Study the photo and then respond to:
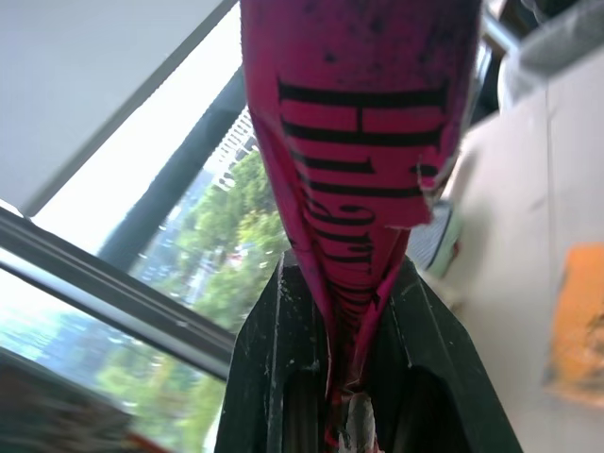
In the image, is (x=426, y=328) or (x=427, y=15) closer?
(x=427, y=15)

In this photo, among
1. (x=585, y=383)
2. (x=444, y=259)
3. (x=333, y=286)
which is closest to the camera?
(x=333, y=286)

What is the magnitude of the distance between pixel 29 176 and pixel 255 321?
0.981 meters

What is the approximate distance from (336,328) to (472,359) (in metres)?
0.023

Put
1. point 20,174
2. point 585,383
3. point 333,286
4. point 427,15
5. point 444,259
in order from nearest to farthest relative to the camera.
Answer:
point 427,15
point 333,286
point 585,383
point 444,259
point 20,174

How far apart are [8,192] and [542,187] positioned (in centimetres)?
101.4

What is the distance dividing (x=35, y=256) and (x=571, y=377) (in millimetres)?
958

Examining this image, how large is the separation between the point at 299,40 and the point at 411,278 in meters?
0.045

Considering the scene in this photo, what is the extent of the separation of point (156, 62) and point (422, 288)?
108.1 cm

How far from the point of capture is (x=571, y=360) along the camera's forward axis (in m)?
0.327

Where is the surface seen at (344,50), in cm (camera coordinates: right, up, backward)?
(0.5, 2.1, -4.3)

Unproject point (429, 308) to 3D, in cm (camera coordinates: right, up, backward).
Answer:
(2.2, -1.4, -6.5)

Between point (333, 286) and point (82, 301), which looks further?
point (82, 301)

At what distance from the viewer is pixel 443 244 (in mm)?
553

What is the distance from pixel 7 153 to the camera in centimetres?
81.3

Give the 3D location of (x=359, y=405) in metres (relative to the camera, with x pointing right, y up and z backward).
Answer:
(0.011, -0.035, -0.074)

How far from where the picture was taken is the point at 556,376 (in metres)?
0.335

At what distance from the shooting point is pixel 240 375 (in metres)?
0.057

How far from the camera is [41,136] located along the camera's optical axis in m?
0.843

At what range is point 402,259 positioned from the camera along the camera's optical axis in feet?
0.192

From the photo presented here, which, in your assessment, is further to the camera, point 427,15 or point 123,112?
point 123,112

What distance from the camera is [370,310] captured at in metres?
0.063

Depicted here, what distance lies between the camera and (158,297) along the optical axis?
868 millimetres
